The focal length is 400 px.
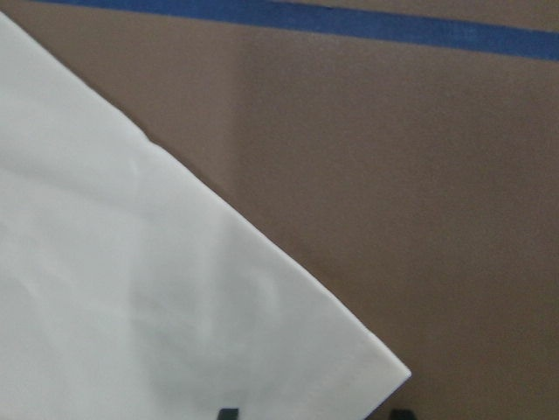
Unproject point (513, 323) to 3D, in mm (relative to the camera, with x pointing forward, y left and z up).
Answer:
(146, -84, -42)

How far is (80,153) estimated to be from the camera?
155 mm

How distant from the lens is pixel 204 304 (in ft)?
0.499

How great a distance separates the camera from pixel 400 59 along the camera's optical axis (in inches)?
5.84

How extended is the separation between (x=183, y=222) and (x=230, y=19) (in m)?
0.079

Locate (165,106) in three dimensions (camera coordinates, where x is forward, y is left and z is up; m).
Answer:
(0.155, 0.044, 0.039)

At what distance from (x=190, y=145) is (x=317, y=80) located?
0.054 metres

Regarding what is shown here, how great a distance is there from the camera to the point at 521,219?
146 mm

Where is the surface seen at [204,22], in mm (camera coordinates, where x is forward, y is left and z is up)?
(153, 29, 71)

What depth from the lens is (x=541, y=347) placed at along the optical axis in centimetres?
14.5

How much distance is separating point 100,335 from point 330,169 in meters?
0.109

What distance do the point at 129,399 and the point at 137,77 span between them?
12.3 cm

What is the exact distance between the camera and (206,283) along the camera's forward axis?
15.2 centimetres

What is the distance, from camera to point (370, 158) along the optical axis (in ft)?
0.490

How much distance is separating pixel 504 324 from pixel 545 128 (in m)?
0.072

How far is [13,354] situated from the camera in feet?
0.517

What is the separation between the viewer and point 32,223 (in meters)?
0.157

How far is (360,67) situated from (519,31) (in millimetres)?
58
